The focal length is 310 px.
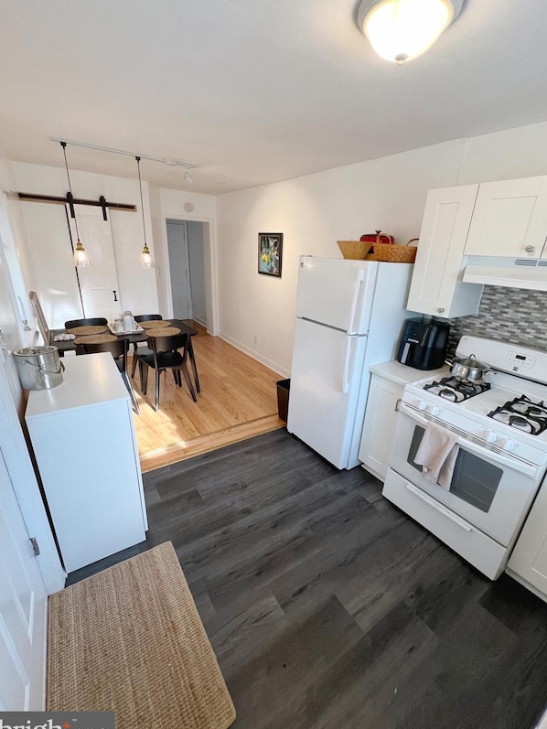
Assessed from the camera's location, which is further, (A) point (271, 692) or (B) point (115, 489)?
(B) point (115, 489)

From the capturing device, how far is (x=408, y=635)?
4.82 ft

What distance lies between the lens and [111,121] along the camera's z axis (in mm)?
2109

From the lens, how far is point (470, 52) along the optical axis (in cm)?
118

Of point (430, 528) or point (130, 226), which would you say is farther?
point (130, 226)

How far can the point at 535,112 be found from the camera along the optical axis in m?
1.62

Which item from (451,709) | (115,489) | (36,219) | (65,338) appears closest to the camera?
(451,709)

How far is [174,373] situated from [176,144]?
90.5 inches

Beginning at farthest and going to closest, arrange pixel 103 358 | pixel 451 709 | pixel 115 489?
pixel 103 358, pixel 115 489, pixel 451 709

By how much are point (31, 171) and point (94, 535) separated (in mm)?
4075

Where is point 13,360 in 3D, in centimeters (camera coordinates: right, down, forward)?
(-130, -2, 158)

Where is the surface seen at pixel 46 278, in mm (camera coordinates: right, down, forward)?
(-2863, -1088, 3950)

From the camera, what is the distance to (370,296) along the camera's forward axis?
6.76 feet

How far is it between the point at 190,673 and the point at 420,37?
8.37 ft

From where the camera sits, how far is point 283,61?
133 cm

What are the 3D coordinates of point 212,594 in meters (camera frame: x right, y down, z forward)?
(-0.32, 1.20, 1.62)

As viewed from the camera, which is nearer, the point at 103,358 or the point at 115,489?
the point at 115,489

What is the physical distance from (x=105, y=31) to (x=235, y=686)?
2673 millimetres

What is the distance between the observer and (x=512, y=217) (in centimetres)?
161

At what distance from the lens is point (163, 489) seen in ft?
7.45

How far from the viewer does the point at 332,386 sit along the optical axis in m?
2.36

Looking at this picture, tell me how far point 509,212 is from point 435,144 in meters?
0.95

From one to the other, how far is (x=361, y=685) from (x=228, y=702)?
56 cm
